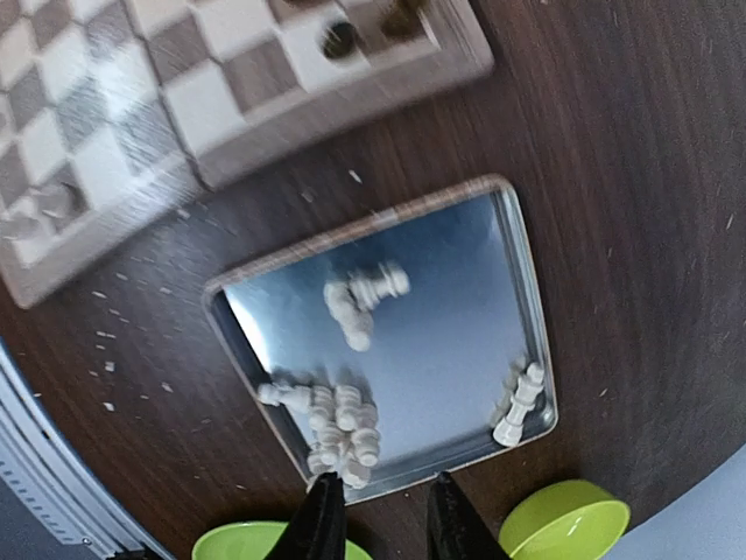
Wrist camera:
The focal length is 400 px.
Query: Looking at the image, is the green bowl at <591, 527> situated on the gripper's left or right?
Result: right
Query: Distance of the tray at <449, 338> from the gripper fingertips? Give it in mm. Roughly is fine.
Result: 136
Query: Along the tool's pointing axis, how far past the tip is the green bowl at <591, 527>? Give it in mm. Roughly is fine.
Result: 90
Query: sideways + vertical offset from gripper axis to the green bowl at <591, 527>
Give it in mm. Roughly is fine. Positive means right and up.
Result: 181, -214
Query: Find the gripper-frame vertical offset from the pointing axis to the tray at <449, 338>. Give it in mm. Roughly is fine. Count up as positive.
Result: -34
